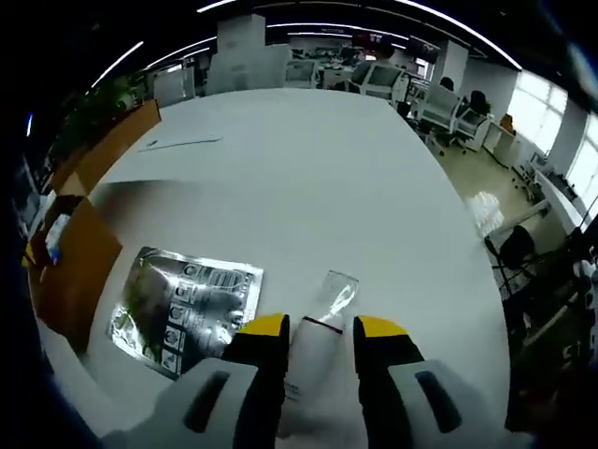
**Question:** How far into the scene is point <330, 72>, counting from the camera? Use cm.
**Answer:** 203.2

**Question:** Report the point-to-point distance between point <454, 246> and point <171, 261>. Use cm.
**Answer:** 31.5

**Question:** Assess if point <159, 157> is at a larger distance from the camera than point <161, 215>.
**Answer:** yep

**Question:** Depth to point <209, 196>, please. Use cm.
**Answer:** 22.5

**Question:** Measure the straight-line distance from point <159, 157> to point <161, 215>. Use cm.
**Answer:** 21.7

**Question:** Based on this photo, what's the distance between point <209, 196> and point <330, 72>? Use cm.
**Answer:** 275.9

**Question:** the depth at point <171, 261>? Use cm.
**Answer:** 15.8

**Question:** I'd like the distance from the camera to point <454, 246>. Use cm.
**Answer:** 19.3

